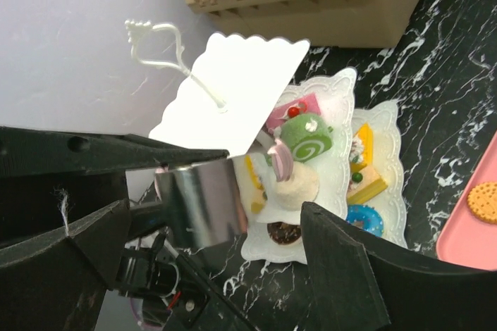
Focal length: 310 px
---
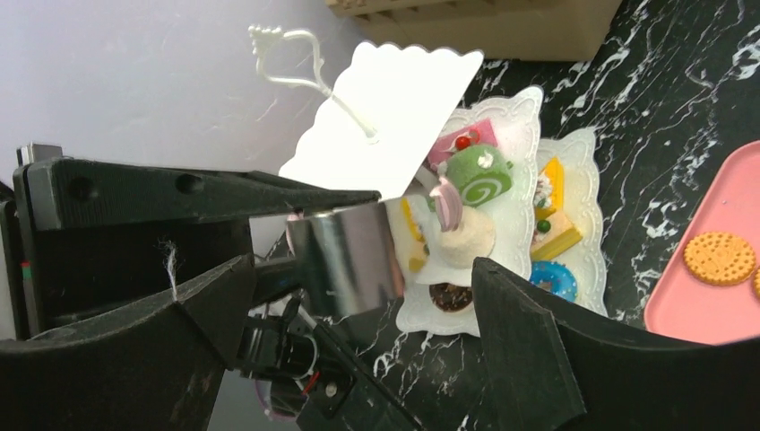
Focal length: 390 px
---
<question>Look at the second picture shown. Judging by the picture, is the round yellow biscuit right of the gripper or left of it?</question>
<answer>Right</answer>
